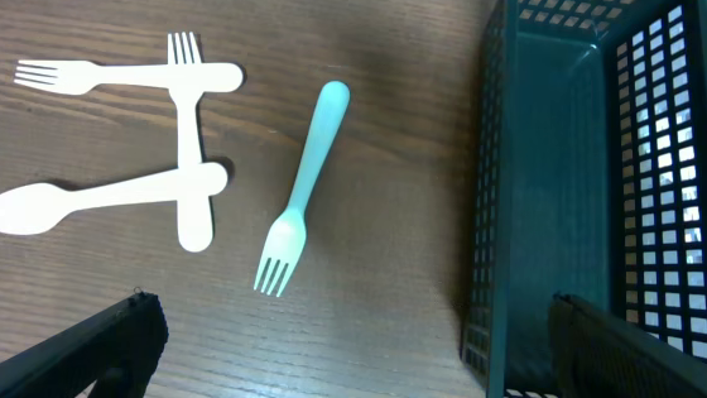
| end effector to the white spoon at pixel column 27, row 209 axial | 0.16m. |
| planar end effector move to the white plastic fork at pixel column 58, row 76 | Left by 0.22m, then up by 0.00m. |
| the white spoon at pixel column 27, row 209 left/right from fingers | Left by 0.22m. |
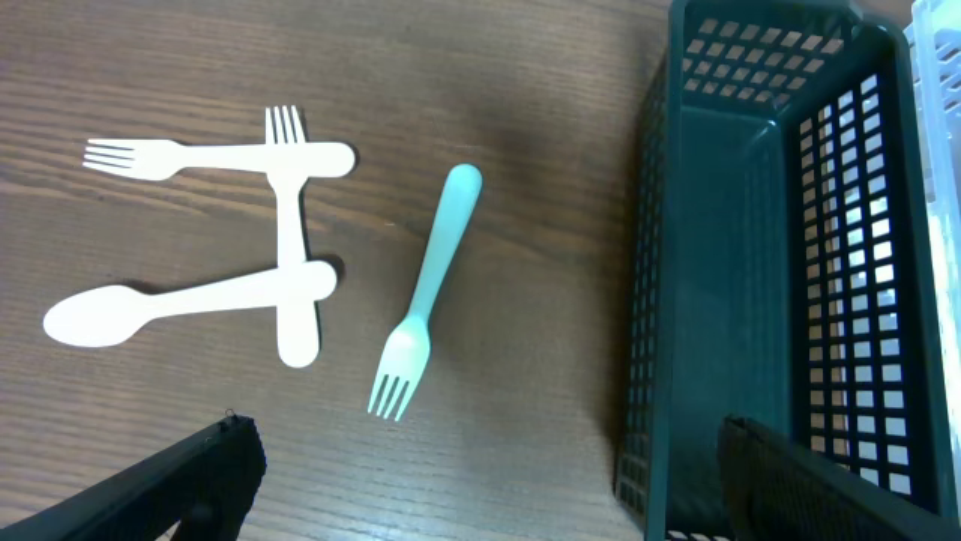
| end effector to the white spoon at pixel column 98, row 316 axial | 0.16m. |
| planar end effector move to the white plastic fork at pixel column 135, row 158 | Left by 0.22m, then up by 0.00m. |
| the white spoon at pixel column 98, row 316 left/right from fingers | Left by 0.22m. |
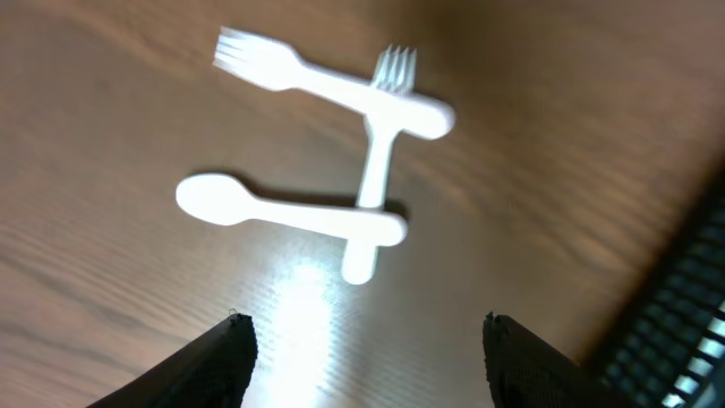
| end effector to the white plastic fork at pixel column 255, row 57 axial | 0.19m. |
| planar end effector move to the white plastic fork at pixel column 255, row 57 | Left by 0.07m, then up by 0.05m. |
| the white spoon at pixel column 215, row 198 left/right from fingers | Left by 0.10m. |
